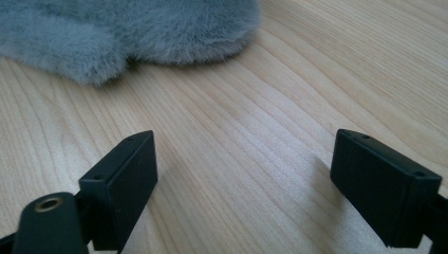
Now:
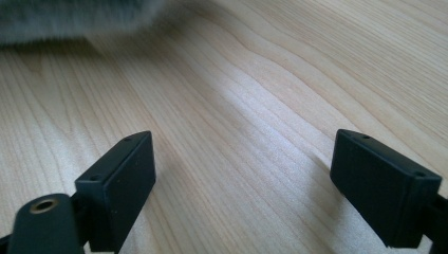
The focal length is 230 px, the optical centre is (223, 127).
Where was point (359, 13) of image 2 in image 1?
out of view
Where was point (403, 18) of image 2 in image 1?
out of view
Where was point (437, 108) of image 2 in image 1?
[390, 73]
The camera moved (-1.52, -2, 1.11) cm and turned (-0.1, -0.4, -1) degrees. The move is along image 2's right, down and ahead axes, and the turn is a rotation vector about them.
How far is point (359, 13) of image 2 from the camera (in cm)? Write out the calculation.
Match in image 1: out of view, so can't triangulate
Depth by eye ≈ 15.9 cm
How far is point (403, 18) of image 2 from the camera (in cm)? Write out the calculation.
Match in image 1: out of view, so can't triangulate
Depth by eye ≈ 15.6 cm
